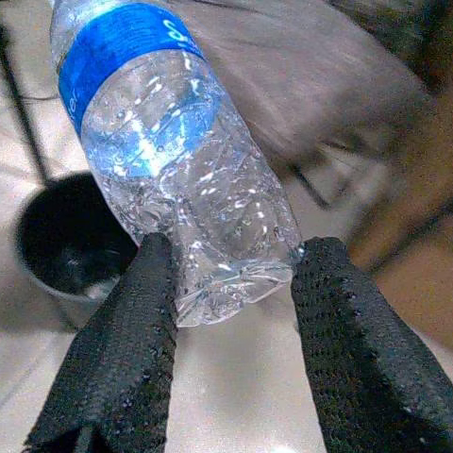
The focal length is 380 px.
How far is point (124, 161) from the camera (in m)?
0.117
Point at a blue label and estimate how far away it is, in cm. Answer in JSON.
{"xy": [131, 30], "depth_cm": 12.4}
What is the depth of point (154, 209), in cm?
10.9
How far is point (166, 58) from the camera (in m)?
0.123
